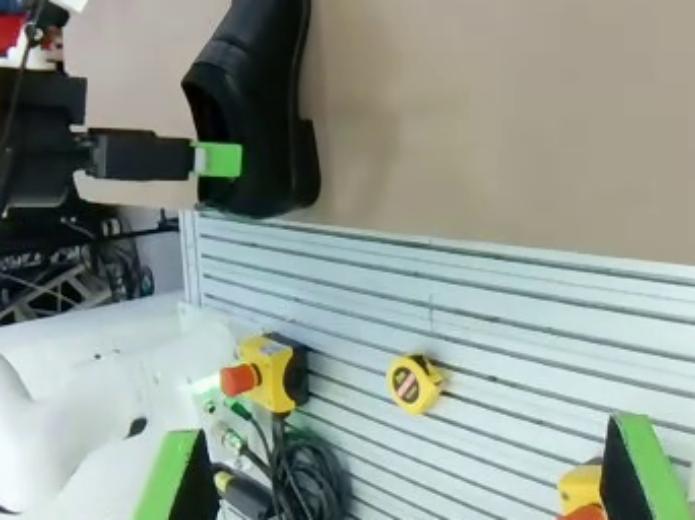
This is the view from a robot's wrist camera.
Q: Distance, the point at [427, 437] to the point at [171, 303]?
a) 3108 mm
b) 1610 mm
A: b
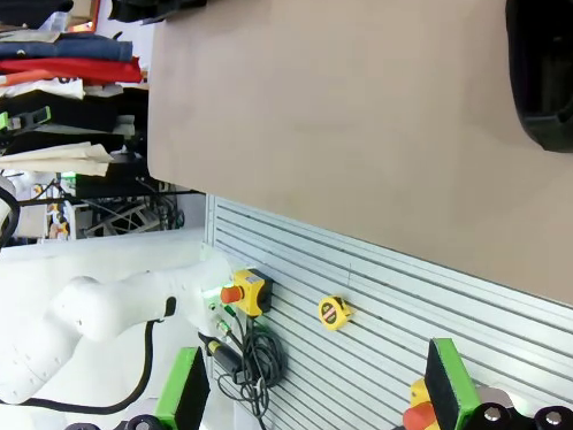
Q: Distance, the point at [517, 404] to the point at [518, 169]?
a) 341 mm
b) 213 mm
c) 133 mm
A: a
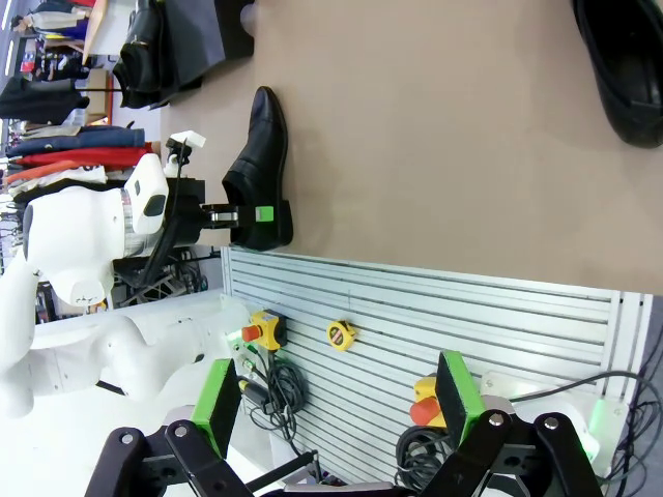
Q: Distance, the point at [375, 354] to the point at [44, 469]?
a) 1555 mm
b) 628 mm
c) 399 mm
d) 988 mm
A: a
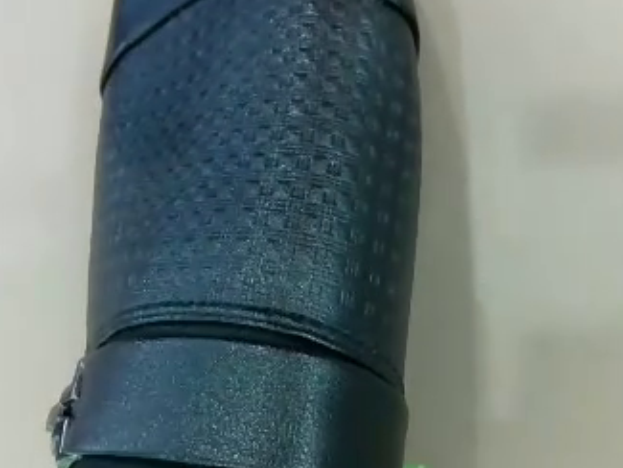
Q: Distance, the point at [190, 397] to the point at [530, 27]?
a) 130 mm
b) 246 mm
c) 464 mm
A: a
